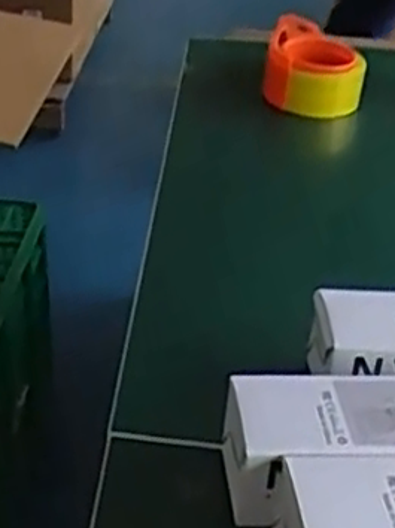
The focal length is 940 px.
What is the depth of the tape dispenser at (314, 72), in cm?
103.8
